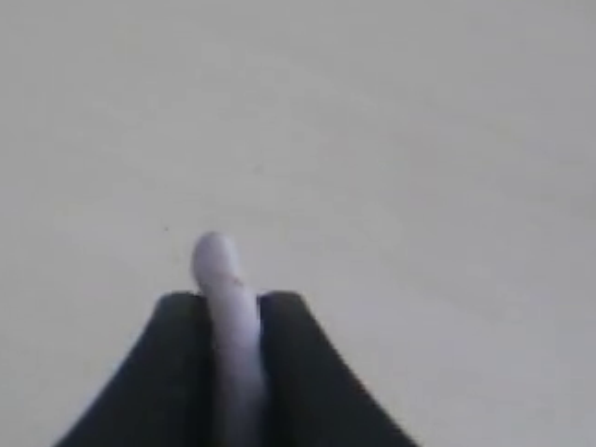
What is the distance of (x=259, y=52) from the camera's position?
0.851ft

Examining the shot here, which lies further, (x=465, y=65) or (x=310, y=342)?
(x=465, y=65)

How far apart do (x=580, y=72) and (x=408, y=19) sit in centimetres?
6.5

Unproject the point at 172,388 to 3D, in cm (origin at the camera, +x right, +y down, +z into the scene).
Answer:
(-1.2, 1.6, 9.2)

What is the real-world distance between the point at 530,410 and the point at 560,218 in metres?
0.060

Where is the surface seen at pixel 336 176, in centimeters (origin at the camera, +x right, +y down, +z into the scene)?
(1.1, -1.3, 25.8)

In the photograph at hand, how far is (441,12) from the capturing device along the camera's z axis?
0.293m

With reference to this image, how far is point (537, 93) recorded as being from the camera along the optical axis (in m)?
0.299

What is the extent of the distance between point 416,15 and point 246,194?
89 millimetres

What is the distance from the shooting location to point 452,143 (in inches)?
10.98

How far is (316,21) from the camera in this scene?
0.890 feet

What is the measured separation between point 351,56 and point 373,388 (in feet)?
0.317

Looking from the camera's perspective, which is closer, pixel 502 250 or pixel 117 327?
pixel 117 327

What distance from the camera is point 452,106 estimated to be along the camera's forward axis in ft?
0.929

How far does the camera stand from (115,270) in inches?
8.78

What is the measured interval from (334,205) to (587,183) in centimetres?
9.1

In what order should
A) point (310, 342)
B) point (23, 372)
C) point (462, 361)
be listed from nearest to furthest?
1. point (310, 342)
2. point (23, 372)
3. point (462, 361)

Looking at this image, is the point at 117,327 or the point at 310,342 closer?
the point at 310,342

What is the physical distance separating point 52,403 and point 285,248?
71 mm

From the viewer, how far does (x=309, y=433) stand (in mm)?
86

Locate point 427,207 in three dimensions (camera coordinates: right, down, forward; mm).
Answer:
(37, -5, 268)

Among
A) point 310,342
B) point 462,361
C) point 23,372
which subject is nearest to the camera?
point 310,342

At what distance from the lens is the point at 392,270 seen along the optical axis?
10.10 inches
